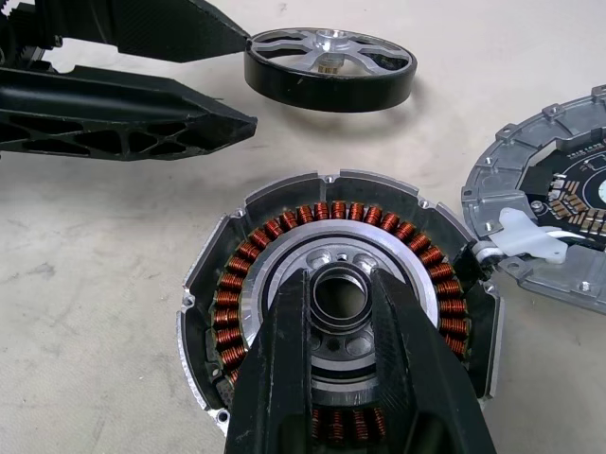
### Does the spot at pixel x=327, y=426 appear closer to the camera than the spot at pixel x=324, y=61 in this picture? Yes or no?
yes

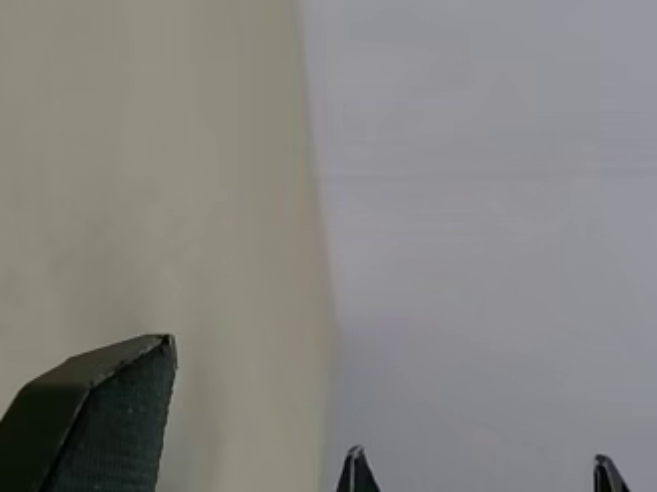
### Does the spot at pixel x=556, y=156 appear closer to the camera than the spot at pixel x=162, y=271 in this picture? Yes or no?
no

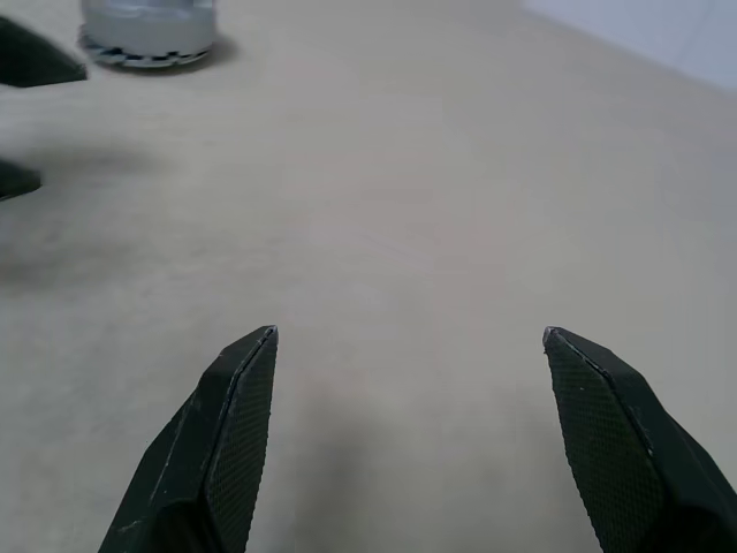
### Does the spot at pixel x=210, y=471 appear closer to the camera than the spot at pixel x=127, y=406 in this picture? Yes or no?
yes

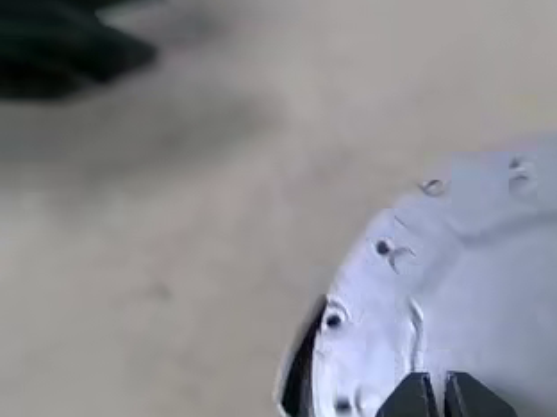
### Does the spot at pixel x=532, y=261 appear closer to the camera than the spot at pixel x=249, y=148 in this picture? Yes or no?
yes

